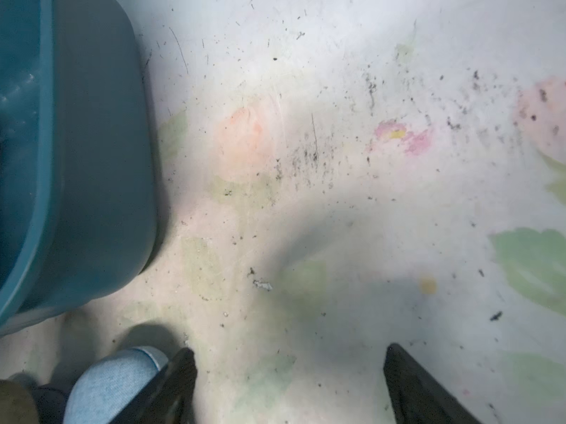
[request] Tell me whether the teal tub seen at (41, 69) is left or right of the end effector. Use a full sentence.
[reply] For alignment with the teal tub seen at (41, 69), the direction of travel is left.
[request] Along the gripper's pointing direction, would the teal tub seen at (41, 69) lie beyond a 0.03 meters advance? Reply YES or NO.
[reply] YES.
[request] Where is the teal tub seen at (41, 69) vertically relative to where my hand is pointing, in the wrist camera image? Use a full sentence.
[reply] From the hand camera's perspective, the teal tub seen at (41, 69) is offset from the gripper centerline by 0.095 meters up.
